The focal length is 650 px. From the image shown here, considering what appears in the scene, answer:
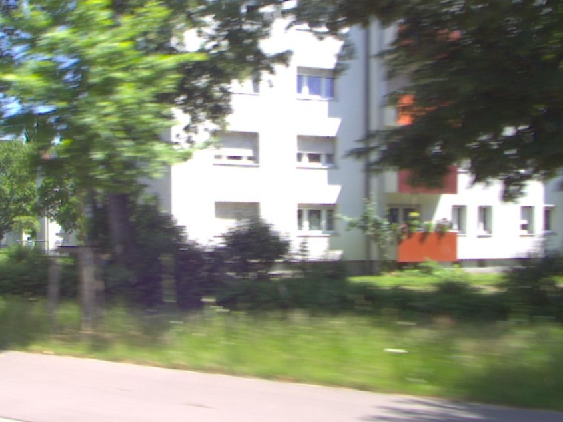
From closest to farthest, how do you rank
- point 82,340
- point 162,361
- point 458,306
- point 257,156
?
point 162,361 < point 82,340 < point 458,306 < point 257,156

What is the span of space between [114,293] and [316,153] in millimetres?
15388

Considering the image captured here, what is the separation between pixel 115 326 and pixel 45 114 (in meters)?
2.95

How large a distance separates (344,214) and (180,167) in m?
19.0

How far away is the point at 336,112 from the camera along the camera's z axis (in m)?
27.6

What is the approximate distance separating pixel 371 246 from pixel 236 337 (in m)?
20.7

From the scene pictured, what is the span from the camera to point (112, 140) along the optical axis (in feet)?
30.6

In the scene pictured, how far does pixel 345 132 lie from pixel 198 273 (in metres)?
16.0

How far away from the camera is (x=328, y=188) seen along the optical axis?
89.5 ft

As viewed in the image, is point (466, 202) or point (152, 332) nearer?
point (152, 332)

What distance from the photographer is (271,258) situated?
1259 centimetres

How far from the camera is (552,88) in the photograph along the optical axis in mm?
10430

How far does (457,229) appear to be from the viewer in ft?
98.0

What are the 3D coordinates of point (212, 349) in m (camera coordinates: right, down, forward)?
(-0.82, 1.58, 7.64)

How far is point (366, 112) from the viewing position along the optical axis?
1113 inches

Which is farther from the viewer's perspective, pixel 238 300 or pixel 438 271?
pixel 438 271

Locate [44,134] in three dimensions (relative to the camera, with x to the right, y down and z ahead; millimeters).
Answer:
(-3100, -977, 8313)

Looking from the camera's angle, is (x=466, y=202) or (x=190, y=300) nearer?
(x=190, y=300)

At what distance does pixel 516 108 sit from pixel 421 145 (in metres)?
1.61

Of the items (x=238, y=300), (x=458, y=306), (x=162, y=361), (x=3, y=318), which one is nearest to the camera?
(x=162, y=361)

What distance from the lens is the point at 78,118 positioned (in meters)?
8.51

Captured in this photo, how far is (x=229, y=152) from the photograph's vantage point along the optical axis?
25436 millimetres

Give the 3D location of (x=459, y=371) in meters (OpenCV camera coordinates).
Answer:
(1.68, 1.49, 6.53)
